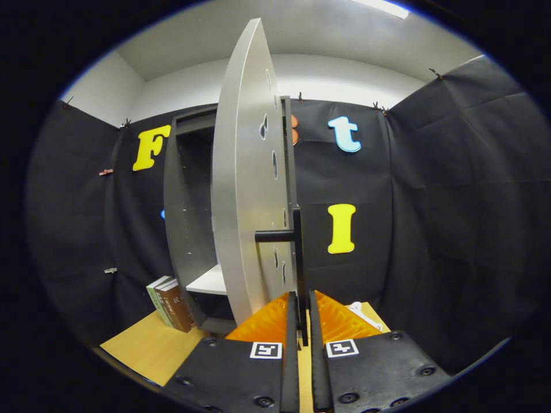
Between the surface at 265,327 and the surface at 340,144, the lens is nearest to the surface at 265,327.
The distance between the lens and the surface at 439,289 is 451 mm.
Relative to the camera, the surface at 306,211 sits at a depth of 726 mm.
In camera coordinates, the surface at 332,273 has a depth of 704 mm.
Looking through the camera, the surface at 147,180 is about 848 mm away.
